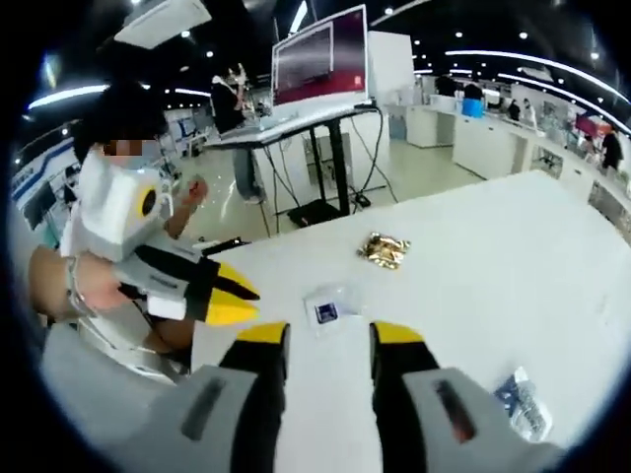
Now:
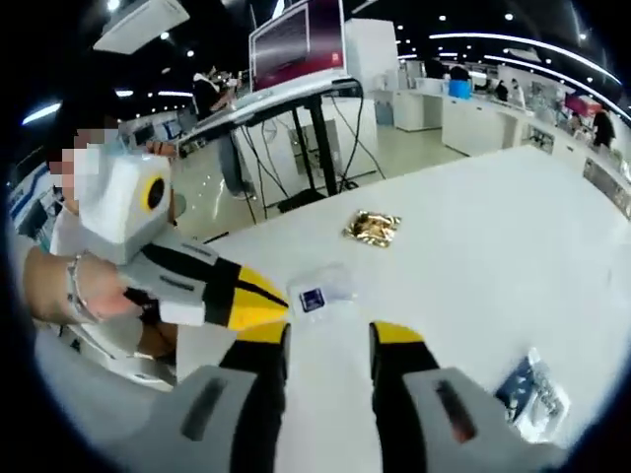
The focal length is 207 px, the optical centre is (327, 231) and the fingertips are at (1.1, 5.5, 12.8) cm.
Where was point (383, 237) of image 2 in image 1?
[392, 260]
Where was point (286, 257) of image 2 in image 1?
[301, 272]
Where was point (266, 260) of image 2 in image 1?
[282, 273]
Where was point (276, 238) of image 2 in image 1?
[292, 253]
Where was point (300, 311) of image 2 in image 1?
[314, 322]
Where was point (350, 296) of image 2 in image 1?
[360, 310]
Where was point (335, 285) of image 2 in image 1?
[347, 300]
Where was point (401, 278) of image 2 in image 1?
[407, 298]
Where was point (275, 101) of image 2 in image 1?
[299, 125]
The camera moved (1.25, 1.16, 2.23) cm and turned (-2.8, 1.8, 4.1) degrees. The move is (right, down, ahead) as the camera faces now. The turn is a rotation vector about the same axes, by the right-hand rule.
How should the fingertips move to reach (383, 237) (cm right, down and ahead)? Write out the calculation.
Match in image 1: (392, 260)
Lens distortion: small
With the camera's turn undone = (392, 260) rotated by (2.8, -1.8, -4.1) degrees = (386, 245)
Disparity in y = 245 - 237 = 8 px, too small to triangulate
Depth ≈ 24.4 cm
Right of the camera ≈ 6.8 cm
Down from the camera ≈ 0.8 cm
Offset = (right, down, depth) - fingertips = (6.8, 0.8, 24.4) - (1.1, 5.5, 12.8) = (5.7, -4.7, 11.6) cm
Is that point where the fingertips would close? no
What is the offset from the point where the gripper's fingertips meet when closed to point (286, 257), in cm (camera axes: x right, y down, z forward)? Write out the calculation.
Match in image 1: (301, 272)
Lens distortion: too large to triangulate
Depth ≈ 24.9 cm
Right of the camera = (x - centre x) · depth / focal length = (286 - 327) · 24.9 / 207 = -4.9 cm
Down from the camera = (y - centre y) · depth / focal length = (257 - 231) · 24.9 / 207 = 3.1 cm
Offset = (right, down, depth) - fingertips = (-4.9, 3.1, 24.9) - (1.1, 5.5, 12.8) = (-6.0, -2.4, 12.1) cm
Is that point where the fingertips would close? no
